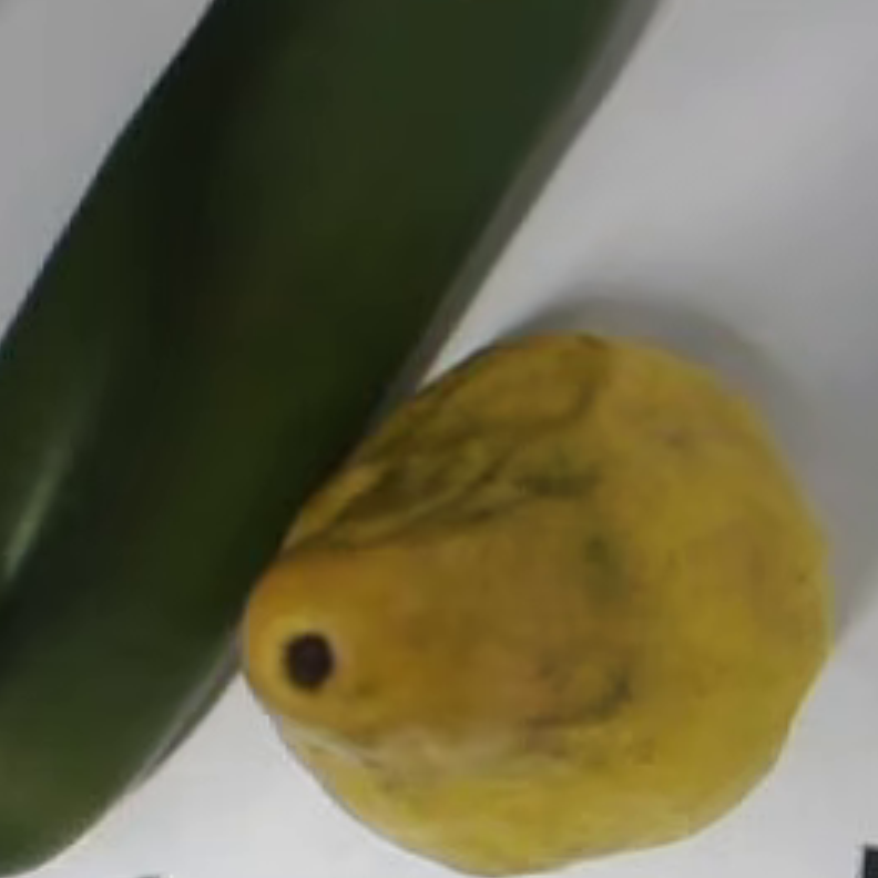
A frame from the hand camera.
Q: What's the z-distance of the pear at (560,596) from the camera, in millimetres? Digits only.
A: 170
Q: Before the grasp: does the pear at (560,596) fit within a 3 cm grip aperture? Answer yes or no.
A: no
